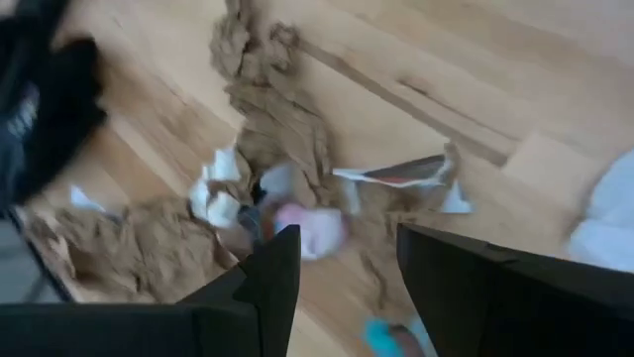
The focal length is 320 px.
[request] From where the camera stands, is pixel column 354, row 271 or pixel column 412, row 268 closer? Reply in plain English.
[reply] Pixel column 412, row 268 is in front.
[request] i need the depth for the pink wrapper ball at column 309, row 228
Reply in plain English.
[reply] Depth: 9.0 inches.
[request] how far apart pixel column 354, row 271 and the pink wrapper ball at column 309, row 228
Reply in plain English.
[reply] About 2.0 inches apart.
[request] How far into the scene is pixel column 423, row 192, counting from the camera? Reply in plain English.
[reply] Approximately 8.1 inches.
